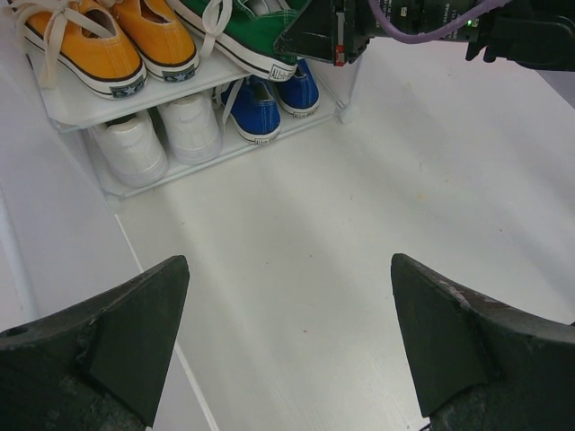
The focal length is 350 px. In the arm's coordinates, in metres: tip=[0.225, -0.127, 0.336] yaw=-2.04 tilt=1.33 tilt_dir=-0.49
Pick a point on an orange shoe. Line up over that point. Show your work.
Orange shoe: at (76, 33)
Where the gripper would land: (270, 343)
Error right in the image: about -0.218 m
Error up in the image: about 0.289 m
Image right, in the arm's axes = (cos(yaw), sin(yaw)) = (cos(-2.04), sin(-2.04)) = (-0.452, -0.892)
Image up, in the arm's axes = (-sin(yaw), cos(yaw)) = (0.892, -0.452)
Move = error right * image right + error up * image up = -0.218 * (-0.452, -0.892) + 0.289 * (0.892, -0.452) = (0.356, 0.064) m
Target = tip + move = (0.225, -0.127) + (0.356, 0.064) = (0.581, -0.063) m
Length of the move = sqrt(0.356^2 + 0.064^2) = 0.362 m
Lined up to begin with (within 0.02 m)? 0.362 >= 0.02, so no
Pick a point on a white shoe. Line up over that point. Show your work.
White shoe: at (128, 143)
Where the gripper would land: (270, 343)
Error right in the image: about -0.180 m
Error up in the image: about 0.218 m
Image right, in the arm's axes = (cos(yaw), sin(yaw)) = (cos(-2.04), sin(-2.04)) = (-0.452, -0.892)
Image up, in the arm's axes = (-sin(yaw), cos(yaw)) = (0.892, -0.452)
Move = error right * image right + error up * image up = -0.180 * (-0.452, -0.892) + 0.218 * (0.892, -0.452) = (0.276, 0.062) m
Target = tip + move = (0.225, -0.127) + (0.276, 0.062) = (0.501, -0.065) m
Length of the move = sqrt(0.276^2 + 0.062^2) = 0.283 m
Lined up to begin with (within 0.02 m)? 0.283 >= 0.02, so no
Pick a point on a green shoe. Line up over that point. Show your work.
Green shoe: at (230, 27)
Where the gripper would land: (270, 343)
Error right in the image: about -0.059 m
Error up in the image: about 0.327 m
Image right, in the arm's axes = (cos(yaw), sin(yaw)) = (cos(-2.04), sin(-2.04)) = (-0.452, -0.892)
Image up, in the arm's axes = (-sin(yaw), cos(yaw)) = (0.892, -0.452)
Move = error right * image right + error up * image up = -0.059 * (-0.452, -0.892) + 0.327 * (0.892, -0.452) = (0.318, -0.095) m
Target = tip + move = (0.225, -0.127) + (0.318, -0.095) = (0.543, -0.222) m
Length of the move = sqrt(0.318^2 + (-0.095)^2) = 0.332 m
Lined up to begin with (within 0.02 m)? 0.332 >= 0.02, so no
